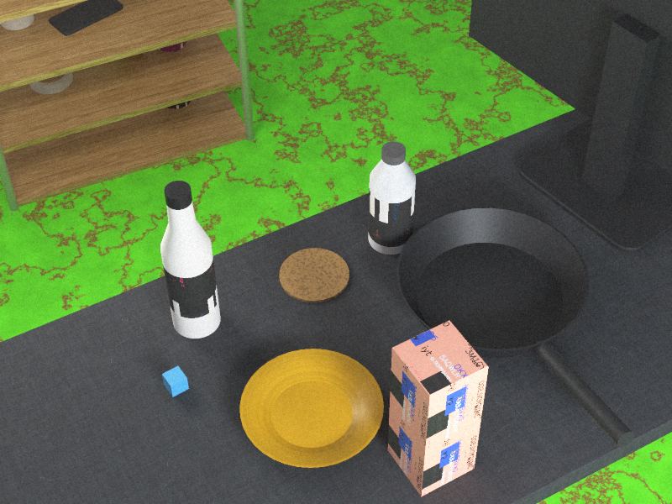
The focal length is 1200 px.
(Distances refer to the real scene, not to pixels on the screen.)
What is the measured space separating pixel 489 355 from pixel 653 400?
0.201 meters

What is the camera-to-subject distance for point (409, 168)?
1.515m

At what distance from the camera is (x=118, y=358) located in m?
1.480

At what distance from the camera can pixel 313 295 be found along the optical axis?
1.540 metres

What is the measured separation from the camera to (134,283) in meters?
2.523

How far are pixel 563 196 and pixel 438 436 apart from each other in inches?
19.99

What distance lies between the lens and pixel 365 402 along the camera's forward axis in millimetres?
1417

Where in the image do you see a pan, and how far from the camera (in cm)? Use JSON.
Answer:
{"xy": [503, 291], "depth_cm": 154.2}

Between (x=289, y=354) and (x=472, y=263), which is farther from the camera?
(x=472, y=263)

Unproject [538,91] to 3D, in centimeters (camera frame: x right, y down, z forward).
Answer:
(49.3, -39.1, 292.8)

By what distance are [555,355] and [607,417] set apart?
0.112 m

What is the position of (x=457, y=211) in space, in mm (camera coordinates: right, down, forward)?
(159, -54, 1581)

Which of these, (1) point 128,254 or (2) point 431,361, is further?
(1) point 128,254

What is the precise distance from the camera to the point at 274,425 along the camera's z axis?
1.406 meters

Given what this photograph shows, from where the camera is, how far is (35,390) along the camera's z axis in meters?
1.448

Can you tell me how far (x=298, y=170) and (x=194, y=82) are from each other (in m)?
0.306

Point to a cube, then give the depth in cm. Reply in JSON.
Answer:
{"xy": [175, 381], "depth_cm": 142.8}

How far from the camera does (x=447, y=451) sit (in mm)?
1304

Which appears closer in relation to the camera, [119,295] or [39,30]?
[119,295]
